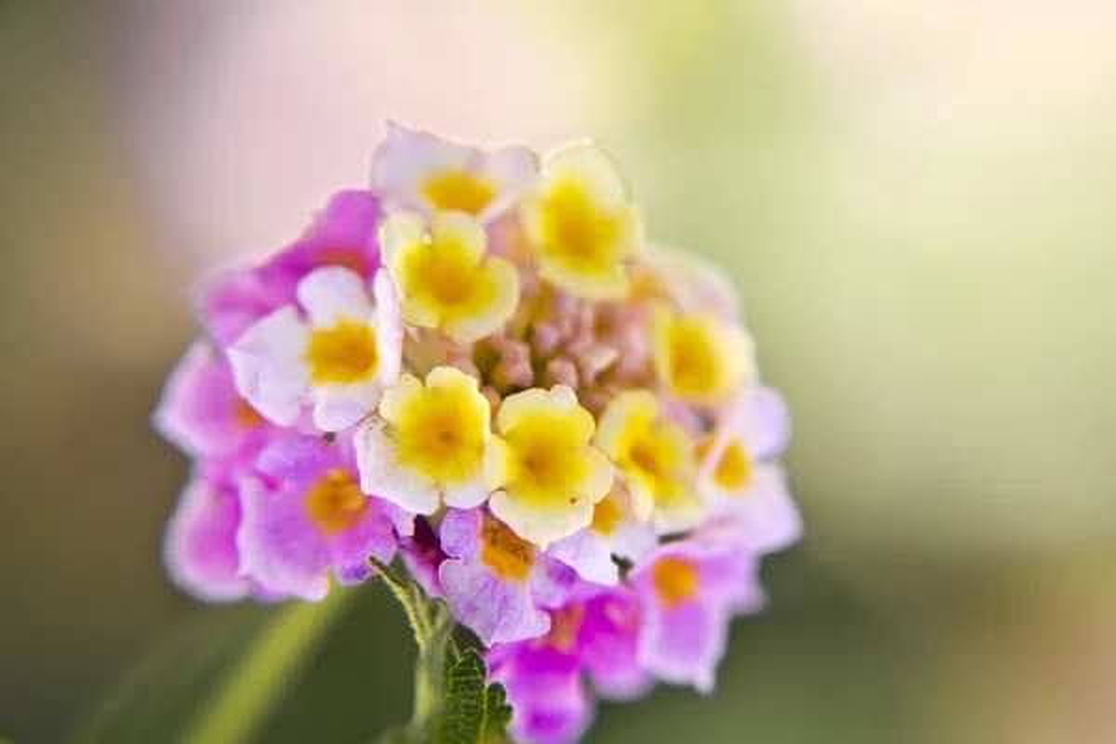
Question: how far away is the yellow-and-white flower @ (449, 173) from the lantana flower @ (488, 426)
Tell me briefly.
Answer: About 1.6 cm apart.

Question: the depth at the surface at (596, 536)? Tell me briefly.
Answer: Approximately 7.5 cm.

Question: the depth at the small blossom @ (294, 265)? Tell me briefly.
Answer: I'd say 8.1 cm.

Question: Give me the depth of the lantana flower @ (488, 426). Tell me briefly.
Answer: The depth is 7.3 cm.

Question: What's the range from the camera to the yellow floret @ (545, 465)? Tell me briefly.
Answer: It's 7.4 cm away.

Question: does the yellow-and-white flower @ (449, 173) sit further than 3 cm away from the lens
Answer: yes

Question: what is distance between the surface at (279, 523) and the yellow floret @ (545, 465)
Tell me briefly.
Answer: Looks like 1.2 cm.

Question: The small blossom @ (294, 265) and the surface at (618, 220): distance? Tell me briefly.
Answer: Approximately 1.6 cm.

